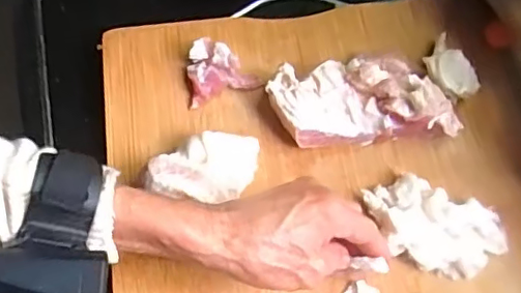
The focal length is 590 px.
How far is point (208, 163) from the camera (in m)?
0.411
